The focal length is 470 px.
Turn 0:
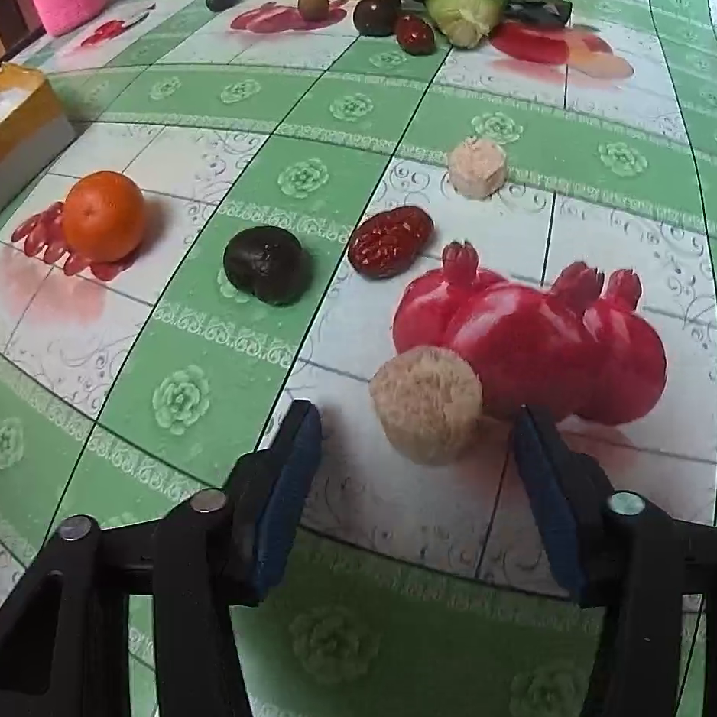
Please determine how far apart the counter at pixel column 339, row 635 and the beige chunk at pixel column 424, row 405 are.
Around 2.6 in.
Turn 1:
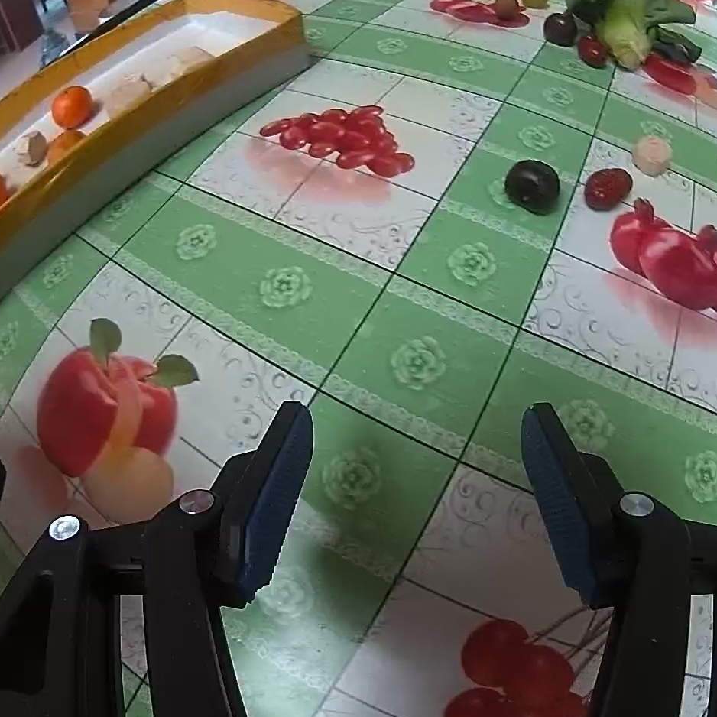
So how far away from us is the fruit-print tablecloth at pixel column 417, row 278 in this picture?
7.9 in, roughly.
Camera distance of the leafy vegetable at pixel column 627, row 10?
11.2 in or so.
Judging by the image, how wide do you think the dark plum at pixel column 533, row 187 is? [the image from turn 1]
Probably around 1.0 in.
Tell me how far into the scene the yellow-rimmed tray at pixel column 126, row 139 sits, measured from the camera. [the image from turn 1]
About 8.3 in.
